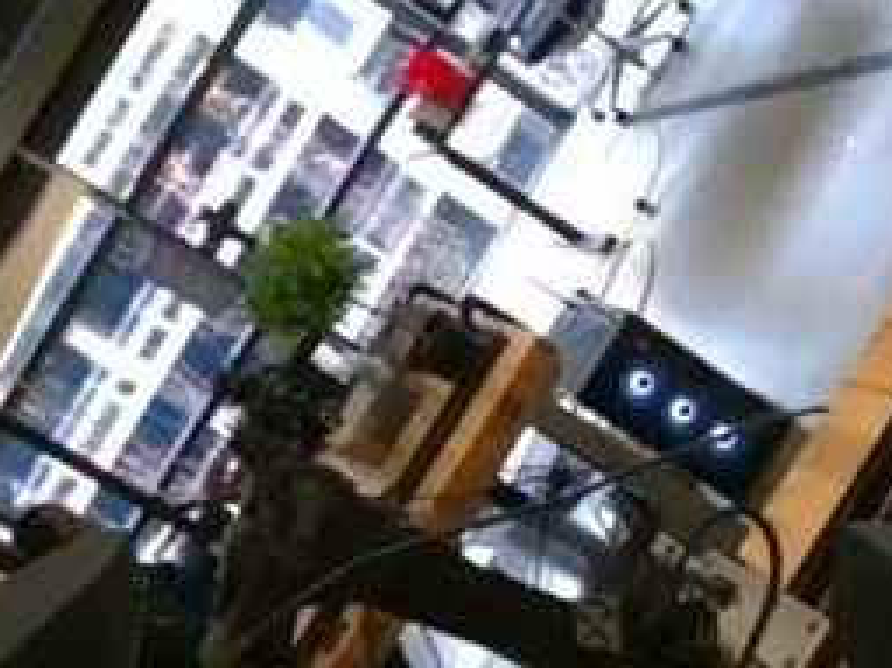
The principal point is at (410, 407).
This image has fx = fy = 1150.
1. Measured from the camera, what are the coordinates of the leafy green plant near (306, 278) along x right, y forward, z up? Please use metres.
-0.161, 1.891, 0.192
